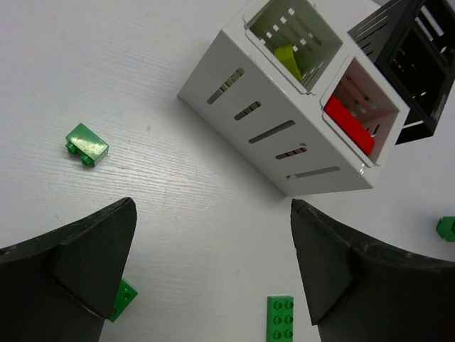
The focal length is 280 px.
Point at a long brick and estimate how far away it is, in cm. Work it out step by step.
Position in the image: (279, 319)
Edge pixels: (266, 318), (293, 318)
Size in the image = 293 - 266 = 27 px
Real size ≈ 3.3 cm
Distance = focal length × real size / size in the image = 280 × 3.3 / 27 = 34.2 cm
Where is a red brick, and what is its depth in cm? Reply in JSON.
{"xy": [348, 125], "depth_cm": 25.6}
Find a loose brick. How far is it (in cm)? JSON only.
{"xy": [87, 144], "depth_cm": 24.7}
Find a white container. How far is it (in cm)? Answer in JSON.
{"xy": [263, 135], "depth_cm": 28.7}
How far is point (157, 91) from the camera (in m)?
0.31
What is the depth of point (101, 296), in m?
0.11
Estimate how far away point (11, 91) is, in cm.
25.6
